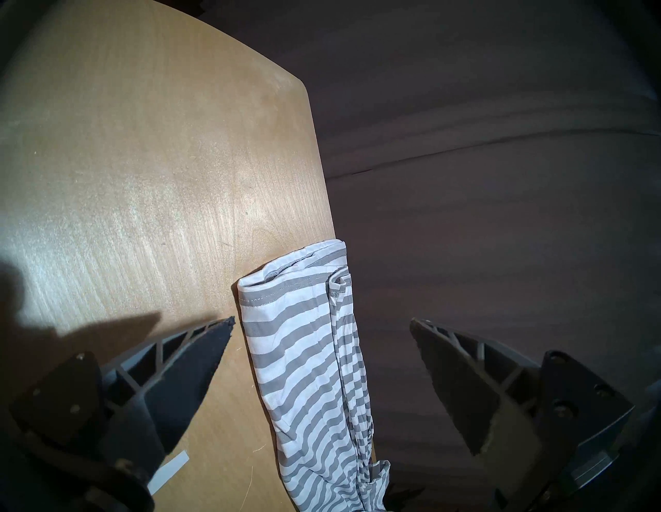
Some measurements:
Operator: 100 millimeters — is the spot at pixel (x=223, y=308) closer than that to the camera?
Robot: no
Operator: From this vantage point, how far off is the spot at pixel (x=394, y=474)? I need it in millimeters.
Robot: 1152 millimeters
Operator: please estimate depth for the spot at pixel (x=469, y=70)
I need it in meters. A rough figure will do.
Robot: 0.69 meters
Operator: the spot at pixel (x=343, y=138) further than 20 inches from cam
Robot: yes
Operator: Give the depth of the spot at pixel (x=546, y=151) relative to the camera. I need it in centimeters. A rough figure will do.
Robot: 66 centimeters
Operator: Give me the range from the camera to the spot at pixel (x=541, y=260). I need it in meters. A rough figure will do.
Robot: 0.73 meters
